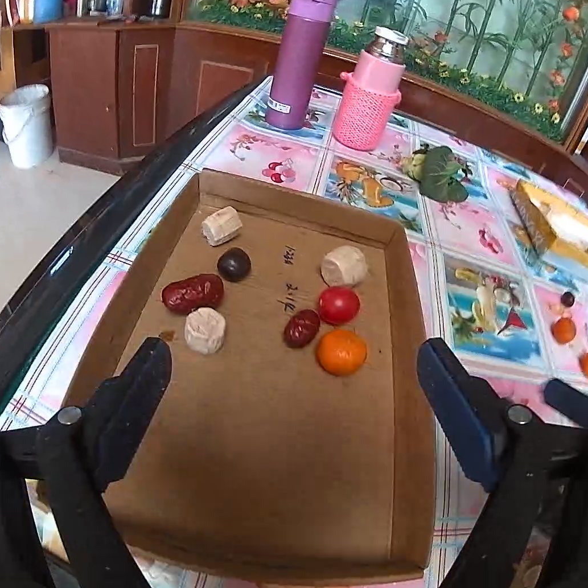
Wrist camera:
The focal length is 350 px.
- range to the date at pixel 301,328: 23.7 centimetres
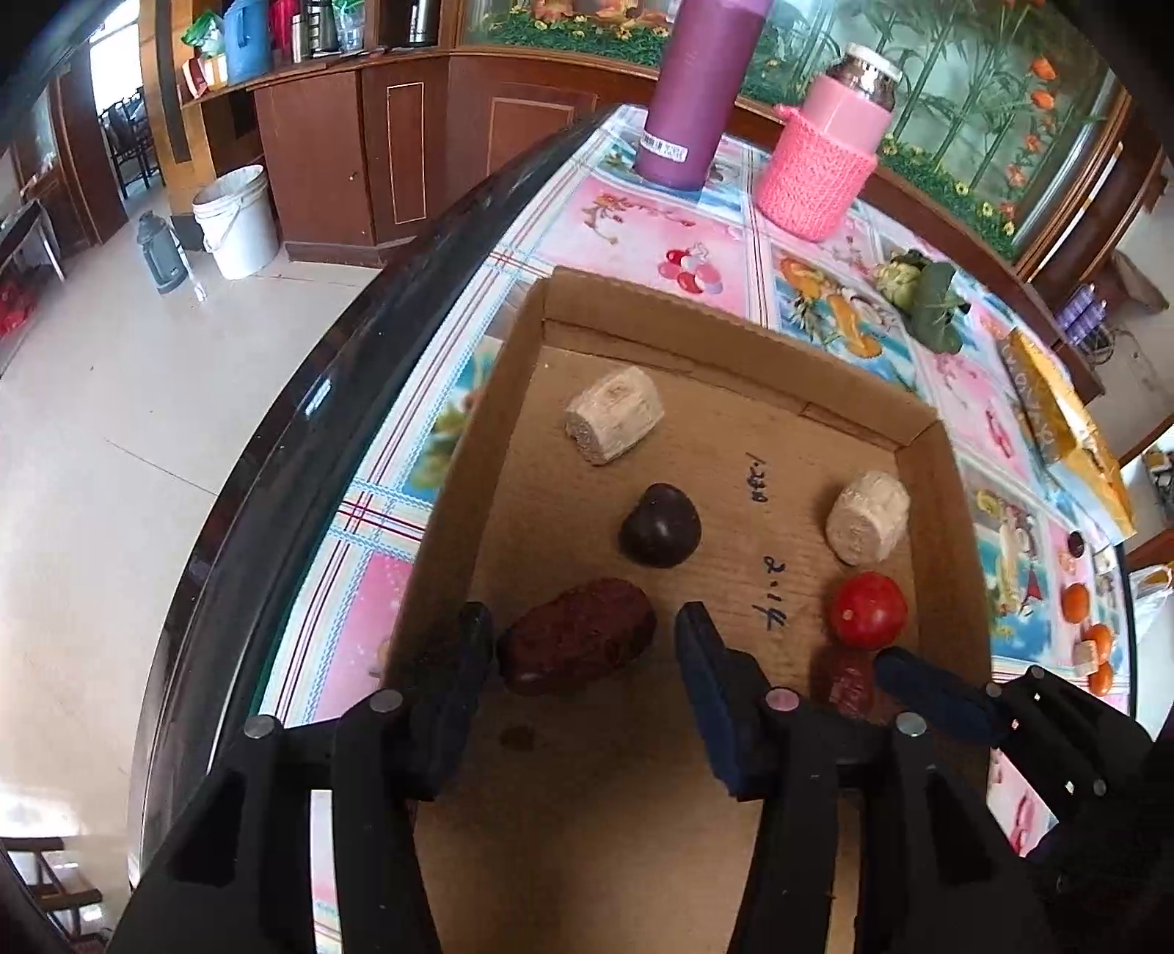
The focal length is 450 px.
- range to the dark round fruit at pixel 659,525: 13.7 centimetres
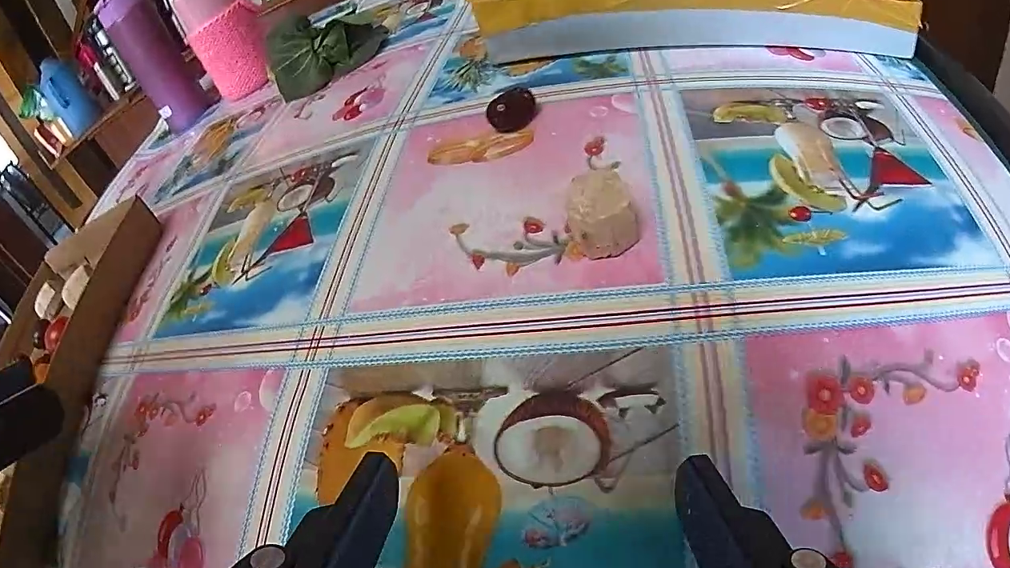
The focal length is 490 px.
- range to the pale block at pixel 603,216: 15.8 centimetres
